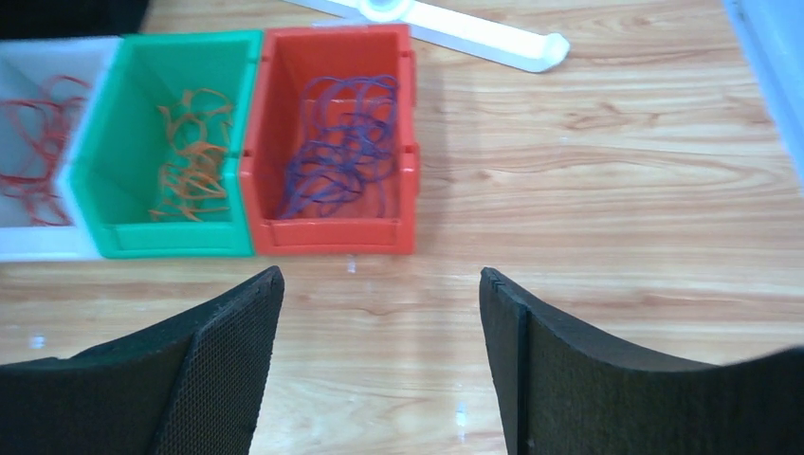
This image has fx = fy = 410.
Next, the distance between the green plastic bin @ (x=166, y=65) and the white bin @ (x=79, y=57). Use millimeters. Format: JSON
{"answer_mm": 71}
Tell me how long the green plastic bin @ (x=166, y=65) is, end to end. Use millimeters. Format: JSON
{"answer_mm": 184}
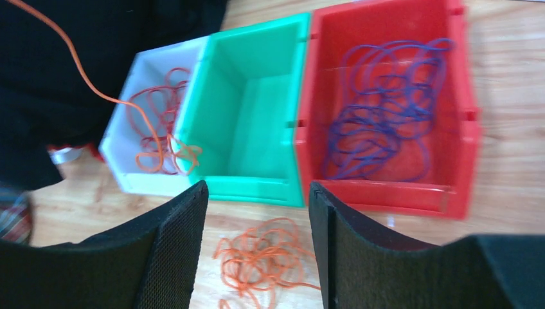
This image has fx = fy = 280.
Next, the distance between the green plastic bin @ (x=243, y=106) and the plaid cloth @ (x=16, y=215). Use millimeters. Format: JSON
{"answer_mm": 421}
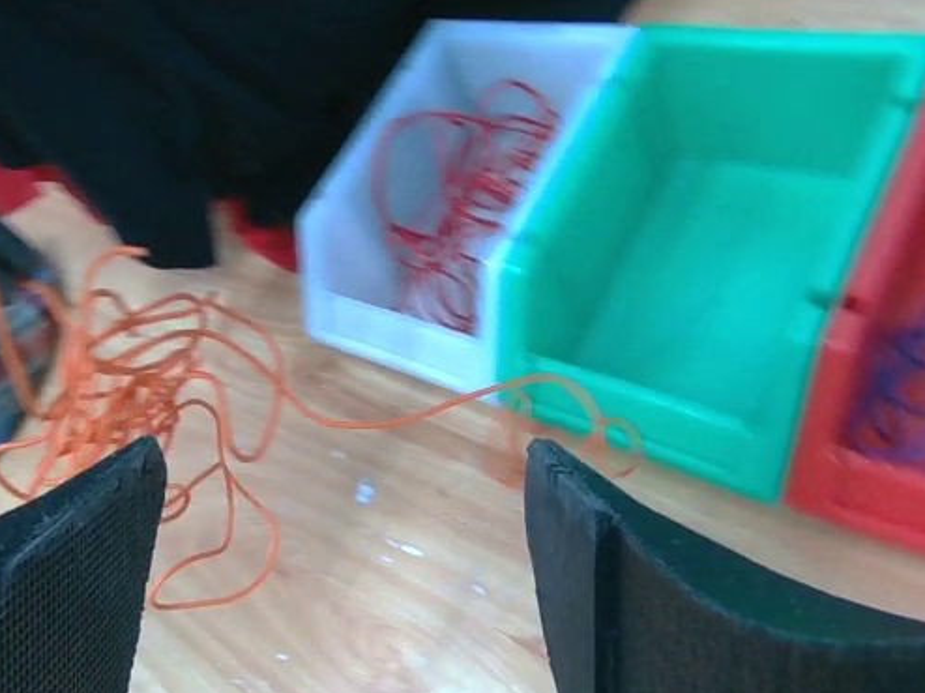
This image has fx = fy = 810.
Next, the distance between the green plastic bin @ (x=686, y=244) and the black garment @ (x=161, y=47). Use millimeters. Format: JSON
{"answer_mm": 259}
